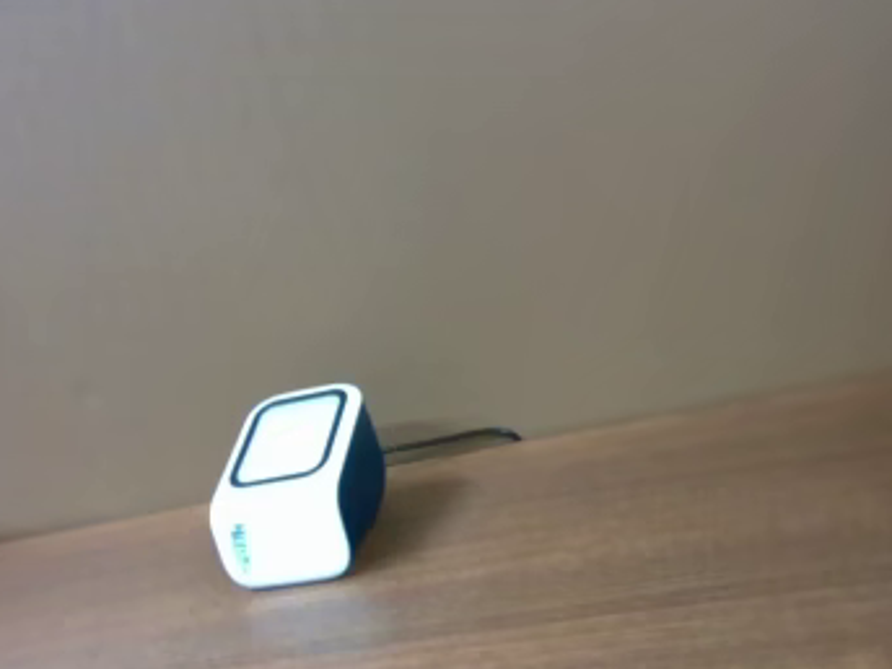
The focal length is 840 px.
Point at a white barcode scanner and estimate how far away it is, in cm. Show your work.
Position in the image: (299, 491)
Opposite edges: (214, 501), (386, 472)
Size in pixels = sqrt((386 - 214)**2 + (501 - 472)**2) = 174 px
Physical size ~ 11.5 cm
Depth = focal length * physical size / size in pixels = 840 * 11.5 / 174 = 55.5 cm
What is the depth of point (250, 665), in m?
0.464
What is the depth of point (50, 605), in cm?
59.5
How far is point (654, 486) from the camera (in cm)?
53.3
